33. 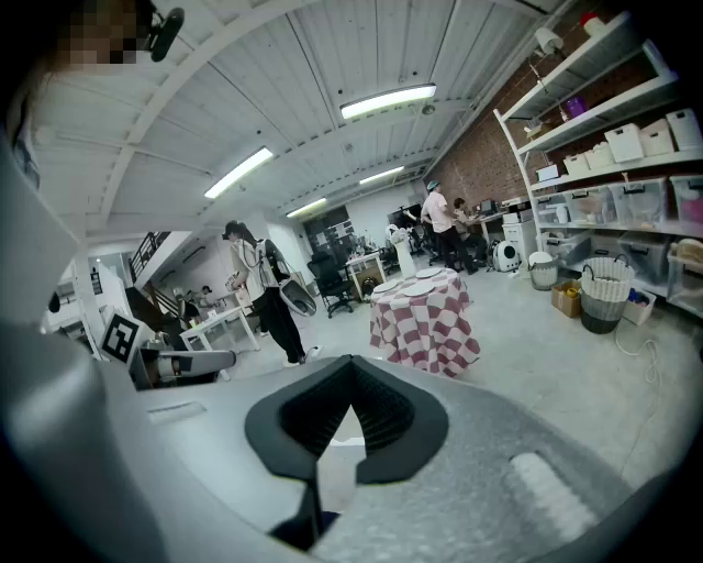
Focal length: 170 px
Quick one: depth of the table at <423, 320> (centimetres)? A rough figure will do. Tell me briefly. I'd estimate 67 centimeters.
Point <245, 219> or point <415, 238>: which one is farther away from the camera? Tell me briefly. Point <415, 238> is the more distant one.
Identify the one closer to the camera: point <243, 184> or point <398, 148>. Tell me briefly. Going with point <243, 184>.
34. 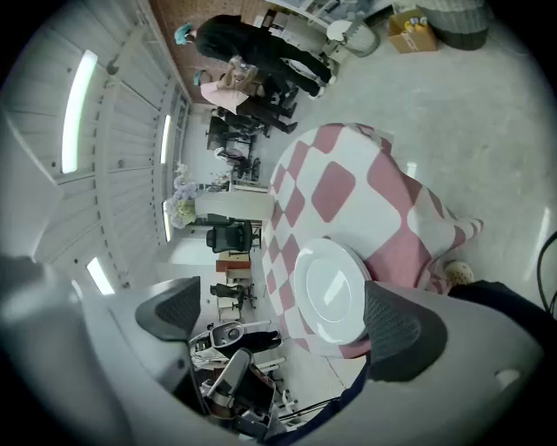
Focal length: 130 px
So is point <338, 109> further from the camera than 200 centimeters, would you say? no
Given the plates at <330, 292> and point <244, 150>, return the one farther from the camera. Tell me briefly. I think point <244, 150>.
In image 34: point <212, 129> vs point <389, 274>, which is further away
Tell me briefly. It would be point <212, 129>.
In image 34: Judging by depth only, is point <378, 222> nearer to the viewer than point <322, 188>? yes
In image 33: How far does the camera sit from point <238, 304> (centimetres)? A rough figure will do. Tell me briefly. It's about 404 centimeters away.
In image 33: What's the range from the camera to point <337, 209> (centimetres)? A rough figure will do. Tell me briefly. Maybe 486 centimeters.
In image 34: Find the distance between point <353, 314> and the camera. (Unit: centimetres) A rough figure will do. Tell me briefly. Somewhere near 12 centimeters.
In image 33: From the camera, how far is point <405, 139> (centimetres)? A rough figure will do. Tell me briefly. Estimated at 297 centimeters.
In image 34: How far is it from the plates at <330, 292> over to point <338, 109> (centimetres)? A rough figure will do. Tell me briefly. I'd say 142 centimeters.
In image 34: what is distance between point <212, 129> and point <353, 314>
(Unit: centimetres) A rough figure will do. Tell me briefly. Around 544 centimeters.
